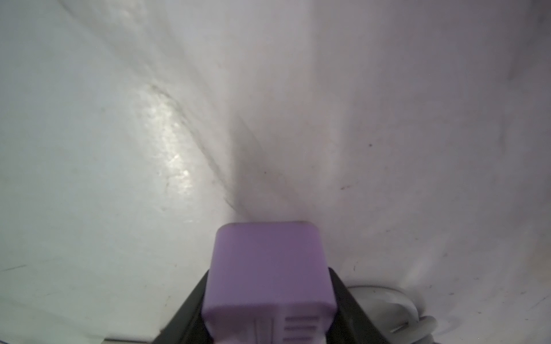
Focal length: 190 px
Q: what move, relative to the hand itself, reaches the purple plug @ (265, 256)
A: left: 3 millimeters; up: 27 millimeters; back: 11 millimeters
